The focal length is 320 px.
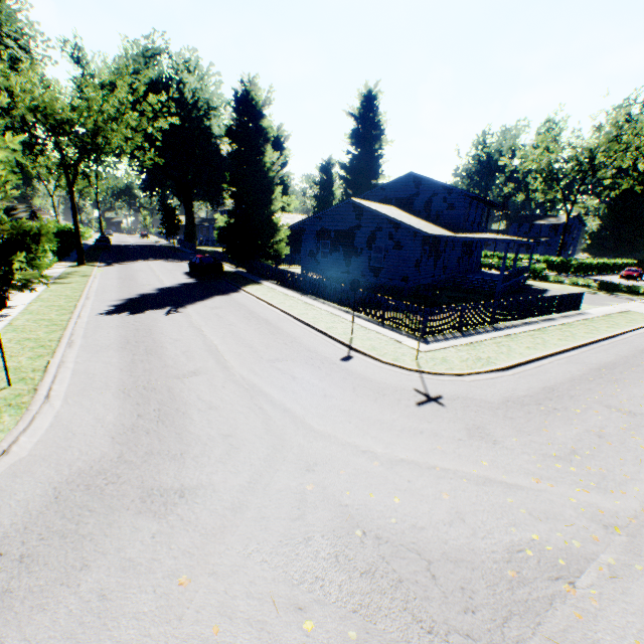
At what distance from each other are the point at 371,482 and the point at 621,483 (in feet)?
14.9

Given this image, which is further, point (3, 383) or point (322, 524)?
point (3, 383)

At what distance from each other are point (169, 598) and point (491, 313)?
644 inches

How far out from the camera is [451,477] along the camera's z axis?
5688 mm

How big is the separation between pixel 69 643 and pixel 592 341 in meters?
18.4

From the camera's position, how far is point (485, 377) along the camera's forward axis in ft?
32.7

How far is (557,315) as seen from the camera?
19.2 m

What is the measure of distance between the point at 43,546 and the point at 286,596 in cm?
317

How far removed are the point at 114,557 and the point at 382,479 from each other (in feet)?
13.0

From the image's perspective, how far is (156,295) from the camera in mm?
19062

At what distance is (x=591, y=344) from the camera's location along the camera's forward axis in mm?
14133

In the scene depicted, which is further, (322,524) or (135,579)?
(322,524)

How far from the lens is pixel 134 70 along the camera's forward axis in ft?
152

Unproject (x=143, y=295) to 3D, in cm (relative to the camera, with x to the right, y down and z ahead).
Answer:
(-1046, -156, 1886)

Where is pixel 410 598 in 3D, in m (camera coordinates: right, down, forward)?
(1.03, 3.22, 3.76)

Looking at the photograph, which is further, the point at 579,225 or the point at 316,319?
the point at 579,225

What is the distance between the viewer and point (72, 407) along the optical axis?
724cm

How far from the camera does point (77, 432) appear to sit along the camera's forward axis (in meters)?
6.35

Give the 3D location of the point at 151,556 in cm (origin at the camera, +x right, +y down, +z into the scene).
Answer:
(-214, 295, 404)

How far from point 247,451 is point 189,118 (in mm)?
55641

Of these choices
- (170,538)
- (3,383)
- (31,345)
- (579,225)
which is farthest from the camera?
(579,225)

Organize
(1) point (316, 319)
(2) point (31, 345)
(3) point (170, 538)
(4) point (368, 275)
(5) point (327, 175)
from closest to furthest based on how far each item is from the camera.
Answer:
(3) point (170, 538) < (2) point (31, 345) < (1) point (316, 319) < (4) point (368, 275) < (5) point (327, 175)

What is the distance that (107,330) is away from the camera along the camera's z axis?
12461 mm
